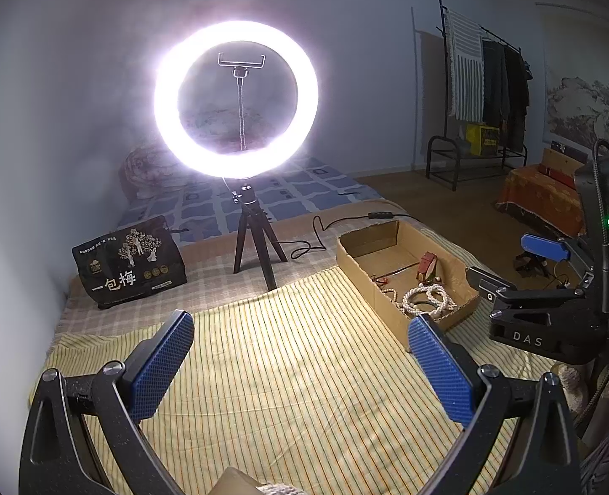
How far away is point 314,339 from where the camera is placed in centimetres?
38.0

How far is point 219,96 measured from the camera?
1316 millimetres

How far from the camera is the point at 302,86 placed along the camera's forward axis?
0.361 meters

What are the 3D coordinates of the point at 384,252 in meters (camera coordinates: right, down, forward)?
(0.175, 0.011, 0.550)

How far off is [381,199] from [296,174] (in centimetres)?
47.5

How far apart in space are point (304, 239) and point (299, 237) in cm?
1.8

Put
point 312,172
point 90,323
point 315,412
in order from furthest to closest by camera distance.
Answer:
point 312,172 > point 90,323 > point 315,412

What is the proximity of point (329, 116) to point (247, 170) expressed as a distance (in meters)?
1.566

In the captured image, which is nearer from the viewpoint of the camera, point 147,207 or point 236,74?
point 236,74

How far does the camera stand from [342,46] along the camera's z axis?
4.714 feet

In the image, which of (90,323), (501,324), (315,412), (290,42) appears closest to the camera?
(501,324)

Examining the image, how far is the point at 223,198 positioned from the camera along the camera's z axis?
958 millimetres

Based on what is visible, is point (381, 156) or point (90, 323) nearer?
point (90, 323)

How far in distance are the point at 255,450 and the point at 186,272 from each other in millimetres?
418

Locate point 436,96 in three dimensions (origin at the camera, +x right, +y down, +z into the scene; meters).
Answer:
(1.222, -1.369, 1.855)

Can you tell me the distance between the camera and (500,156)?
1.843 metres

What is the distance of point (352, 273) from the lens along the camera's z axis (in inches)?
18.22

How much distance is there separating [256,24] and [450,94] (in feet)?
6.228

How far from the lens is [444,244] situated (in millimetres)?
552

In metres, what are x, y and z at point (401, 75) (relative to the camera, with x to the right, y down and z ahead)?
(0.804, -1.399, 1.675)

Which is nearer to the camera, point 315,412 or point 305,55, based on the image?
point 315,412

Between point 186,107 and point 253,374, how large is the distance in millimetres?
400

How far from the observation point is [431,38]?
153.6 centimetres
